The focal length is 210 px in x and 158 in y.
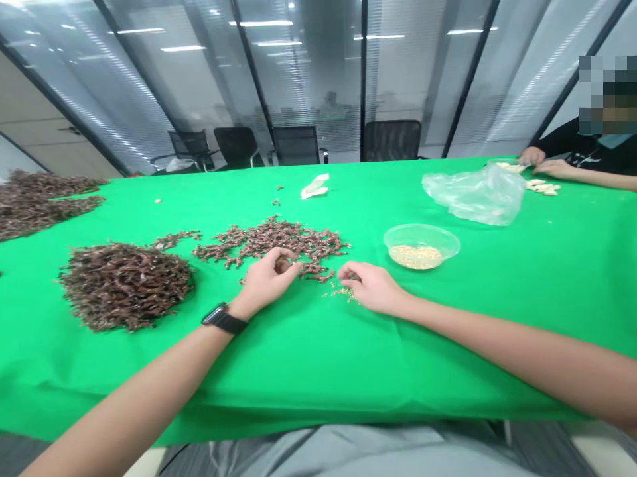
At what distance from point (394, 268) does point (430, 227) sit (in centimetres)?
13.3

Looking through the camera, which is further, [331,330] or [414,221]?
[414,221]

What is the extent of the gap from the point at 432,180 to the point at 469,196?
12.0 centimetres

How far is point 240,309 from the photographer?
0.316 meters

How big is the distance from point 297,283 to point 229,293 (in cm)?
12.8

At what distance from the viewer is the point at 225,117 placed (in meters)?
3.622

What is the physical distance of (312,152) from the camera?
2368mm

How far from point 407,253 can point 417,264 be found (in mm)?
37

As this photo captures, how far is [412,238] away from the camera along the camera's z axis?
17.17 inches

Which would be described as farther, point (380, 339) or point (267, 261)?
point (267, 261)

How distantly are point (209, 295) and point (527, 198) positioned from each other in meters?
0.924

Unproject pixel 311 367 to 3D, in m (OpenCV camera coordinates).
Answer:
(-0.009, 0.232, 0.284)

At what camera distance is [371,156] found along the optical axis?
156.9cm

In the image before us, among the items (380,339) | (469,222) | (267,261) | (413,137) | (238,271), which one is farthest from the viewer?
(413,137)

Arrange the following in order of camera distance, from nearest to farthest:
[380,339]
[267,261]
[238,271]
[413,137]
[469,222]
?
[380,339], [267,261], [238,271], [469,222], [413,137]

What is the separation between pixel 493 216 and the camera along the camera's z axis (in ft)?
1.615

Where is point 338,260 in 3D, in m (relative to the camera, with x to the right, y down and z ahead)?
(0.043, 0.064, 0.450)

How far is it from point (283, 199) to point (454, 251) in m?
0.588

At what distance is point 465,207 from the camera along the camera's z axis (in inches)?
20.00

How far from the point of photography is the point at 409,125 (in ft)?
4.896

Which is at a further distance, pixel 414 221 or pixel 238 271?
pixel 414 221

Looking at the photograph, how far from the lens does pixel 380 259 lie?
0.435 metres

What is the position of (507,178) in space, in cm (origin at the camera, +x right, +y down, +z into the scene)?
(48.0, -20.4, 49.3)
